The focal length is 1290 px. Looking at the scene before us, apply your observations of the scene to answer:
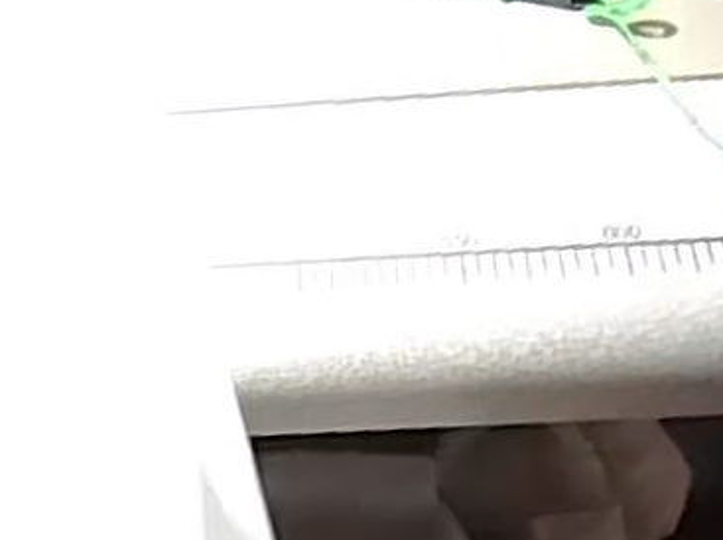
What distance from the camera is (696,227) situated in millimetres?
409

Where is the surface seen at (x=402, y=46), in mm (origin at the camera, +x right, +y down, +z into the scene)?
(14, -78, 457)

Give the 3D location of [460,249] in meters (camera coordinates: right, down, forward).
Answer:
(0.030, -0.006, 0.405)

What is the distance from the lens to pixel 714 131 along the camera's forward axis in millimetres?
428

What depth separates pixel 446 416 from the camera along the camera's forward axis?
1.332 ft

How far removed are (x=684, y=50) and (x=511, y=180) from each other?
0.274 feet

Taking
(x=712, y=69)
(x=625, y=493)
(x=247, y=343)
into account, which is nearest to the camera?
(x=247, y=343)

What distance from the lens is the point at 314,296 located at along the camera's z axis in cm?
39.7

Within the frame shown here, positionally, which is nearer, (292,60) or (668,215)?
(668,215)

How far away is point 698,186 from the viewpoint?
41.5 centimetres

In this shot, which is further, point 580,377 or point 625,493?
point 625,493

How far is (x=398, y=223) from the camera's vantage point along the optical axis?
410 millimetres

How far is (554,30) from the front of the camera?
0.46m

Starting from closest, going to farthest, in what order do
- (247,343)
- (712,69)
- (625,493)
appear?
(247,343)
(712,69)
(625,493)

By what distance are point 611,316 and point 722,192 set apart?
57mm

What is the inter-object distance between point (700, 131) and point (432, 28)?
0.10 metres

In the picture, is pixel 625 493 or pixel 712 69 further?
pixel 625 493

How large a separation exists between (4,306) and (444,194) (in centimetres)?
14.2

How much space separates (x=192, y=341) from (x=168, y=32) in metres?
0.14

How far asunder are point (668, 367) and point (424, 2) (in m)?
0.16

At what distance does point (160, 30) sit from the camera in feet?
1.53

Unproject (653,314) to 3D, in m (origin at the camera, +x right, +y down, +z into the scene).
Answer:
(0.085, 0.013, 0.394)

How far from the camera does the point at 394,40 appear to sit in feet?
1.51
